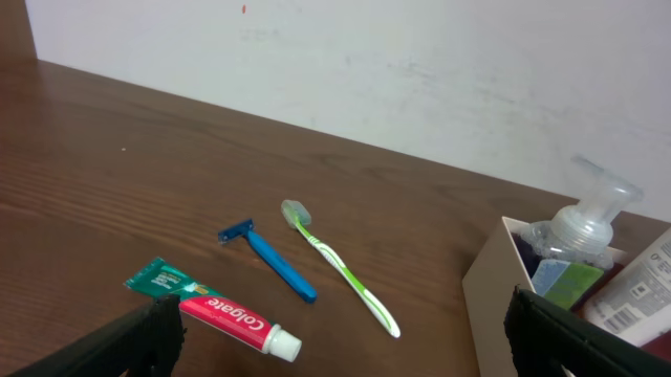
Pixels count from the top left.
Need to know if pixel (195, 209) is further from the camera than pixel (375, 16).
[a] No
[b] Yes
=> [a] No
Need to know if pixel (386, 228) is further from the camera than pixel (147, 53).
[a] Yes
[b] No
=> [b] No
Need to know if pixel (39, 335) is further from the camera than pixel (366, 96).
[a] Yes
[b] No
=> [b] No
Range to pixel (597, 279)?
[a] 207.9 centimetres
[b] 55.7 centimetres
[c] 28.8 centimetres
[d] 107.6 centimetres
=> [c] 28.8 centimetres
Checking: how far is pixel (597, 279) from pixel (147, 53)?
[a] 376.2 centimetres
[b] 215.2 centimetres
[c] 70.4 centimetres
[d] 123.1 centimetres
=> [c] 70.4 centimetres
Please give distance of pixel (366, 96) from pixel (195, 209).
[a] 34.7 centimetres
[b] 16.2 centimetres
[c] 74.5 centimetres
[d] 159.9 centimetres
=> [a] 34.7 centimetres
